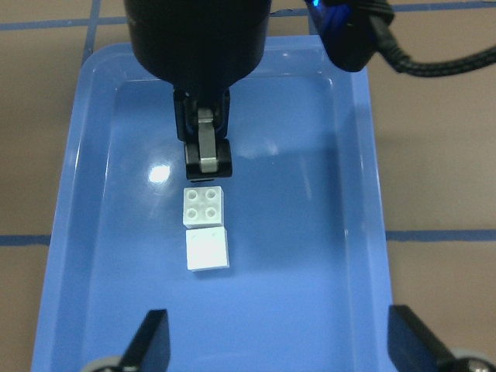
The gap from the gripper tips to the tray near (x=300, y=301) is around 138 millimetres.
